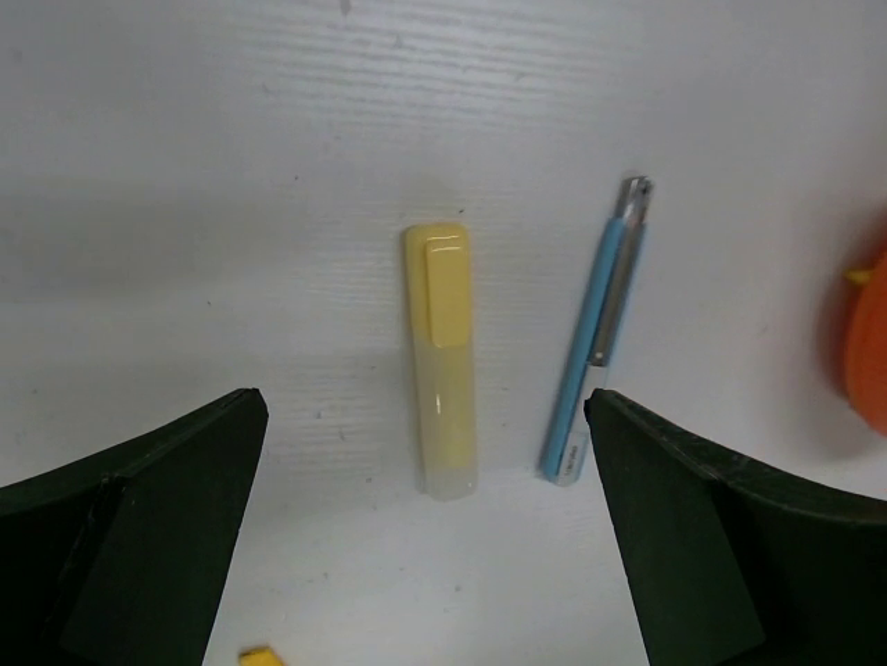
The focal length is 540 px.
the yellow marker near (438, 253)_width: 0.9 inches
depth reading for the yellow marker near (438, 253): 7.7 inches
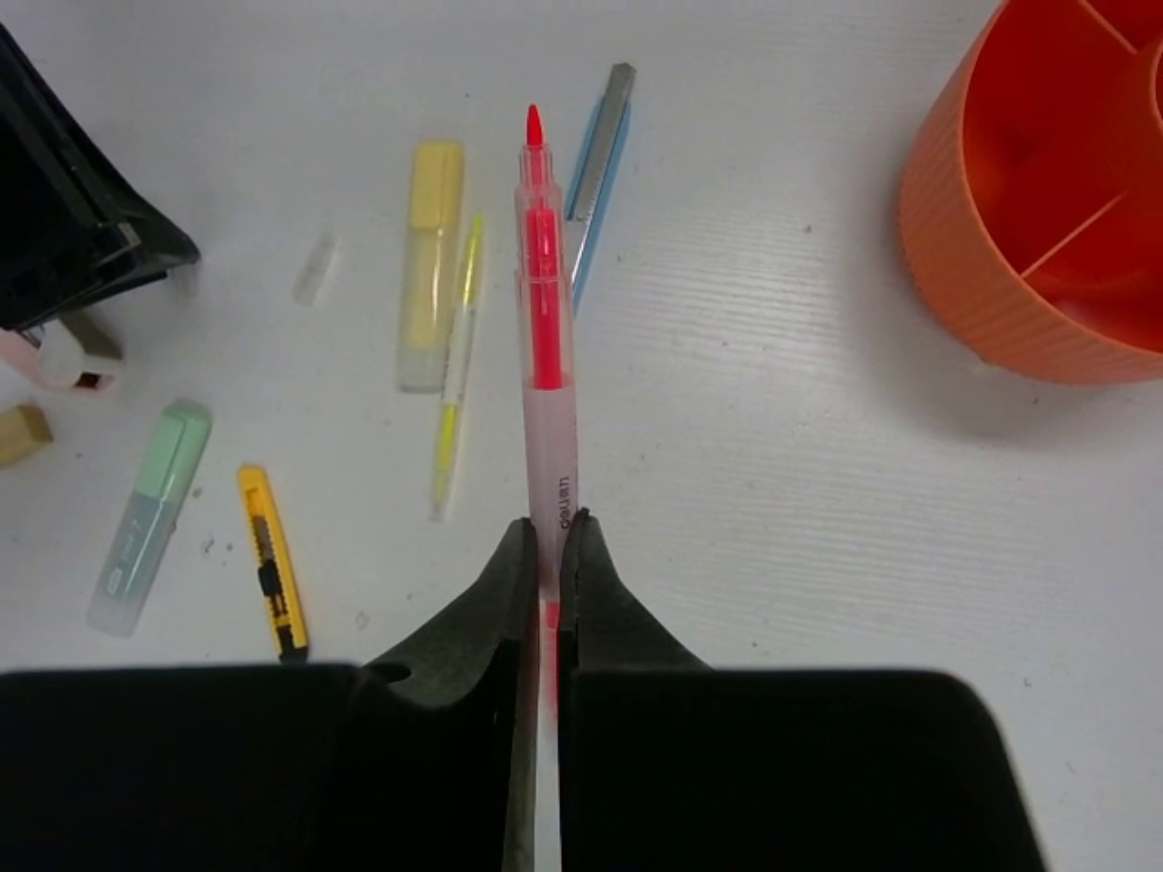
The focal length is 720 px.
the pale green marker near (184, 427)_width: 1.0 inches
depth reading for the pale green marker near (184, 427): 13.7 inches
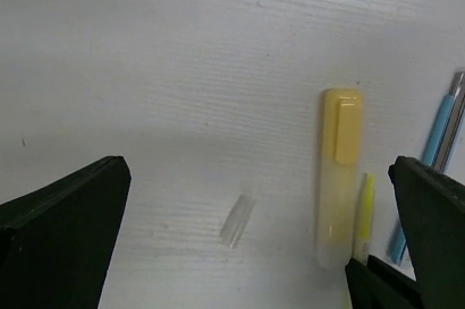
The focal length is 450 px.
depth reading for the yellow marker near (344, 104): 10.4 inches
